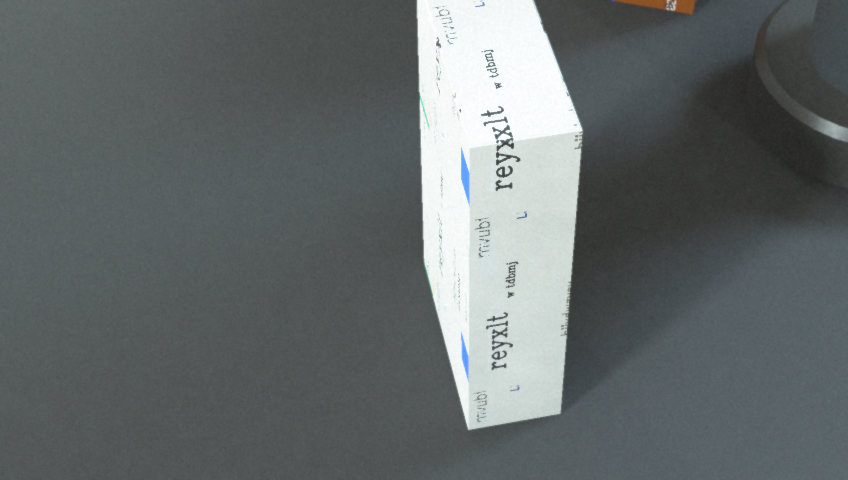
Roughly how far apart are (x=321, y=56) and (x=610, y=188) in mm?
160

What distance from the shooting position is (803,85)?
0.716 meters

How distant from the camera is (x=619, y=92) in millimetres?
766

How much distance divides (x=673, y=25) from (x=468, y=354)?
264 mm

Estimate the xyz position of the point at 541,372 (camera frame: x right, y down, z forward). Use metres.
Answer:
(0.045, 0.051, 0.621)

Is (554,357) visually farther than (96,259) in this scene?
No

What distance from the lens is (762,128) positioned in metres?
0.736

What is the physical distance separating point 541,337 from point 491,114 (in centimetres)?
10.9

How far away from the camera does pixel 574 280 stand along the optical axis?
0.691 m

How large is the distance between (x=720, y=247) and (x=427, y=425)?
15.6 cm

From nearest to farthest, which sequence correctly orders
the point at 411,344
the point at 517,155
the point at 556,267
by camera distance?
the point at 517,155 < the point at 556,267 < the point at 411,344

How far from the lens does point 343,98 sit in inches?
30.18

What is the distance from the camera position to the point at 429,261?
678mm

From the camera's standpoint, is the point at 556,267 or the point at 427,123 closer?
the point at 556,267

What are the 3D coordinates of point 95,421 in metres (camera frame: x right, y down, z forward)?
(-0.131, 0.072, 0.647)

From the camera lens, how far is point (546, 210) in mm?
552

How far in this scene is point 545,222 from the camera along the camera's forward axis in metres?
0.556

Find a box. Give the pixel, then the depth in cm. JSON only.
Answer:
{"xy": [498, 202], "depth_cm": 54.4}
